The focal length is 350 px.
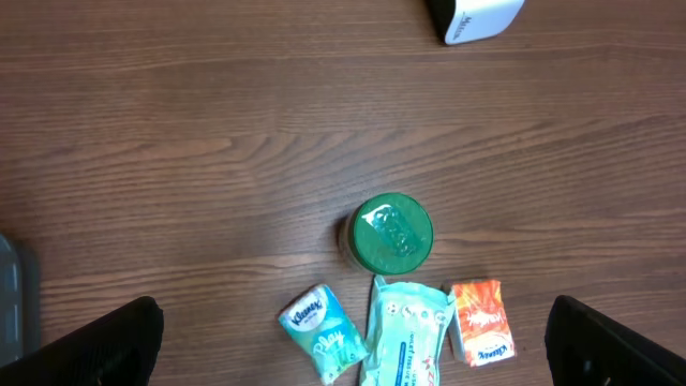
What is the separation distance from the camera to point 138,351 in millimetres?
85

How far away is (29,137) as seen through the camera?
0.33 m

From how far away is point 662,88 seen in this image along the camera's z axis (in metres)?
0.45

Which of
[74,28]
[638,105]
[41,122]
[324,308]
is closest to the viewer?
[324,308]

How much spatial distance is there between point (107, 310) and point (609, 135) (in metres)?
0.58

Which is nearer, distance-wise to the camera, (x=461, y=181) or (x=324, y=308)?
(x=324, y=308)

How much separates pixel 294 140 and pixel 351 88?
88 millimetres

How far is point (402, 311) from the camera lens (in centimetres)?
32.3

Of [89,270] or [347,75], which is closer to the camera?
[89,270]

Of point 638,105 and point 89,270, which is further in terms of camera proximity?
point 638,105

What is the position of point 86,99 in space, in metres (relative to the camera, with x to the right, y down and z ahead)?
(-0.255, -0.094, 0.341)

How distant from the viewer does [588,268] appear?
38.5 cm

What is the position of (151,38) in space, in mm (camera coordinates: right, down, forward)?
(-202, -164, 363)

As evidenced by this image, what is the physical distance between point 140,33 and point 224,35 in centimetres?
8.5

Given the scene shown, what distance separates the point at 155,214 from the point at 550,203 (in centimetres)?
41.8

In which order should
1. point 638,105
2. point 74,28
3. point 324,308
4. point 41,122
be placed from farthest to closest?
point 638,105 → point 74,28 → point 41,122 → point 324,308

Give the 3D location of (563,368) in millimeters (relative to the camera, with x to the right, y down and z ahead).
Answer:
(57, 45, 89)

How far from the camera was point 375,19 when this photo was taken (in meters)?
0.41

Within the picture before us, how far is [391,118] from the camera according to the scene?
38.5cm

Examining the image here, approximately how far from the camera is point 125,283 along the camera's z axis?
1.032 ft

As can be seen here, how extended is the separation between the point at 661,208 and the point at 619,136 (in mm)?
98

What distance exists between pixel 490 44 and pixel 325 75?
21.0 centimetres

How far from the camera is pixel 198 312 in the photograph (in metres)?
0.32
